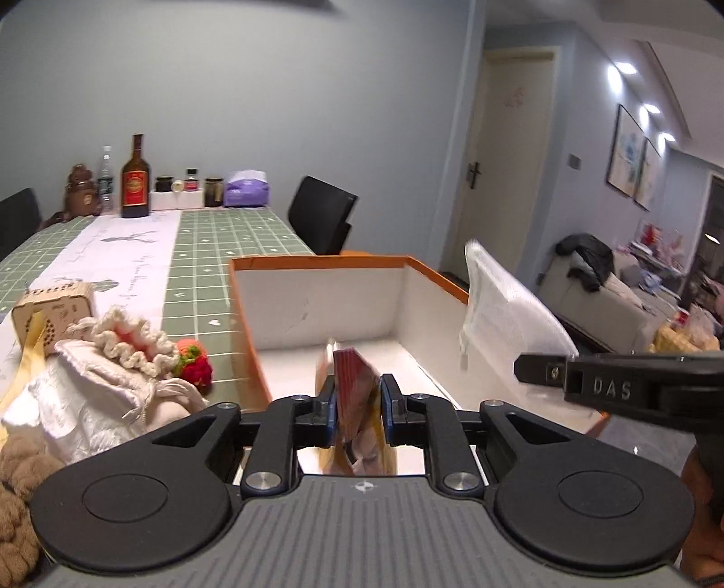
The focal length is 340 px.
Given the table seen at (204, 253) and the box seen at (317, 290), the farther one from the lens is the table.
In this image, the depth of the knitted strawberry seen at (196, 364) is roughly 11 inches.
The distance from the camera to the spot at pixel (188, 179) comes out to 38 inches.
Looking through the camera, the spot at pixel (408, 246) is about 62 inches away.
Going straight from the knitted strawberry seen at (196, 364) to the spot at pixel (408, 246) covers 54 inches.
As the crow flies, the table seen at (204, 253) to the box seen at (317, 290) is 15 inches.
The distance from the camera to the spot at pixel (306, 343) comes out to 16 inches.
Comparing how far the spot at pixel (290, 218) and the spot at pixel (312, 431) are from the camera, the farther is the spot at pixel (290, 218).
